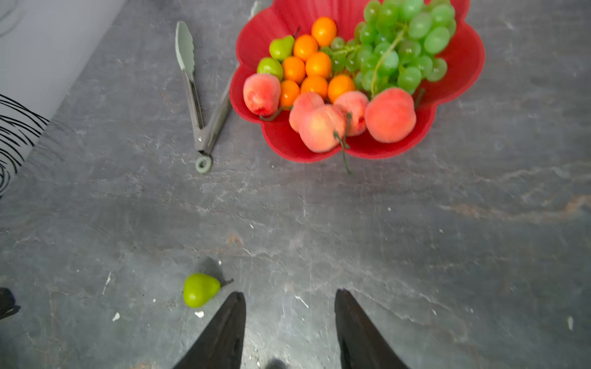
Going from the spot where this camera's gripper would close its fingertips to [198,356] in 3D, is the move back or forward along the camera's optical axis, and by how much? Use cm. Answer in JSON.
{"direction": "back", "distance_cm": 3.5}

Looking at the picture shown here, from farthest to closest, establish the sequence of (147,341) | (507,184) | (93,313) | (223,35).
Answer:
1. (223,35)
2. (93,313)
3. (147,341)
4. (507,184)

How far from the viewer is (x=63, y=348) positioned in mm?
261

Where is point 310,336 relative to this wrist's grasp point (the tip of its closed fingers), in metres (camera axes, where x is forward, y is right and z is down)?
(0.102, 0.022, 0.086)

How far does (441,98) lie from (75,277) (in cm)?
48.1

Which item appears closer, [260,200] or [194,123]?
[260,200]

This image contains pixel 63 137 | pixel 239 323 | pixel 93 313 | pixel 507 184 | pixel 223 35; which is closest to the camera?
pixel 239 323

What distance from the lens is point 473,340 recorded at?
0.167m

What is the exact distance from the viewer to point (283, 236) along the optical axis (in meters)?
0.230

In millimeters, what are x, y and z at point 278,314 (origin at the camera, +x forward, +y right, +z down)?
(209, -11, 123)

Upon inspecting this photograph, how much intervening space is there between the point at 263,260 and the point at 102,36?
2.114ft

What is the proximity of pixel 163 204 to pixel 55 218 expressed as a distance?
20.9 cm

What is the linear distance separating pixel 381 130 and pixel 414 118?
26mm

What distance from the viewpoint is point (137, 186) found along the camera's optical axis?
30.6 centimetres

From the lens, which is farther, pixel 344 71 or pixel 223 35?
pixel 223 35

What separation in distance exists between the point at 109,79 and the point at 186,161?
27.9cm

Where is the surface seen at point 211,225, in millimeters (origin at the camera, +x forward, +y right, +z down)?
(256, -96, 49)

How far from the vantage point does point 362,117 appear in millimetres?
201

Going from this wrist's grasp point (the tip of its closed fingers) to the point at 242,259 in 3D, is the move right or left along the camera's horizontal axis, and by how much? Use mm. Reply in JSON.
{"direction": "left", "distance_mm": 52}

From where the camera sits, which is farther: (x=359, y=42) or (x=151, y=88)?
(x=151, y=88)

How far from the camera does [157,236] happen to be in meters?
0.272

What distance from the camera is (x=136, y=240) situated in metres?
0.279

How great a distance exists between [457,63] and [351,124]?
10.7 centimetres

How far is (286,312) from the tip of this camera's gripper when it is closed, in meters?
0.134

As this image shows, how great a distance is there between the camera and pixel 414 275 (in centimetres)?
18.9

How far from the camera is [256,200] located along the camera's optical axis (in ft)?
0.823

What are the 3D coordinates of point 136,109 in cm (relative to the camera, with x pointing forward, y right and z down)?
(35.5, -26.1, -11.9)
